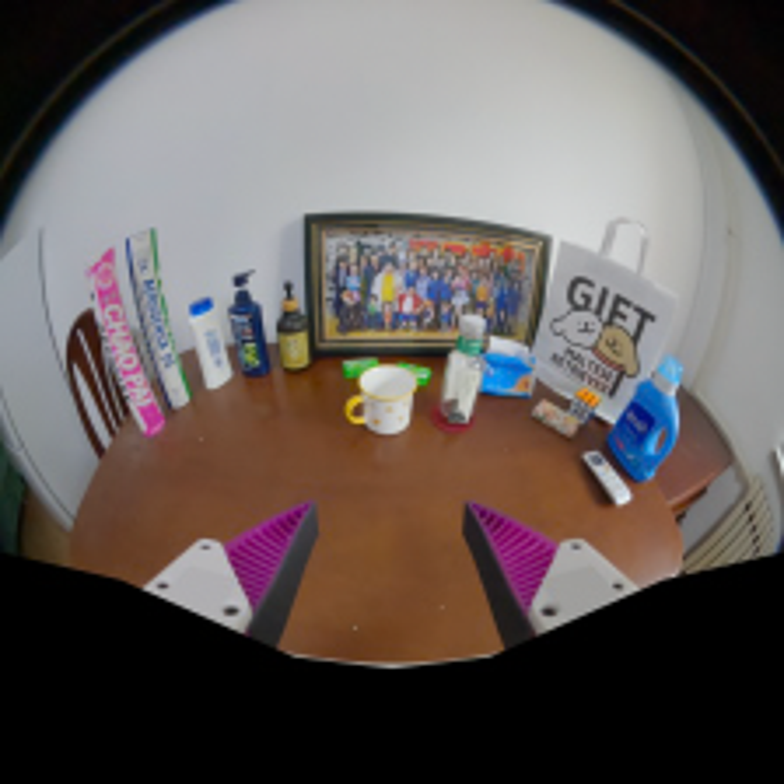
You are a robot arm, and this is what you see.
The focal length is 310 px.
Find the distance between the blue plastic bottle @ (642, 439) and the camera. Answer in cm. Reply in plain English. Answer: Seen from the camera, the blue plastic bottle @ (642, 439) lies at a depth of 42.4cm.
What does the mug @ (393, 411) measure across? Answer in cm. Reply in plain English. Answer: The mug @ (393, 411) has a width of 8.0cm.
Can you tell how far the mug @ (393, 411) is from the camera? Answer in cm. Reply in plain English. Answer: The distance from the camera to the mug @ (393, 411) is 50.0cm.
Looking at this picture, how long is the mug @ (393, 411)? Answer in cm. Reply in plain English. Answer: Taking its longest dimension, the mug @ (393, 411) measures about 11.5cm.
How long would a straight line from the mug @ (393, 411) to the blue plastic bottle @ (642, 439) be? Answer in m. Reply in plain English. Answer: Taking depth into account, the mug @ (393, 411) and the blue plastic bottle @ (642, 439) are 0.478m apart.
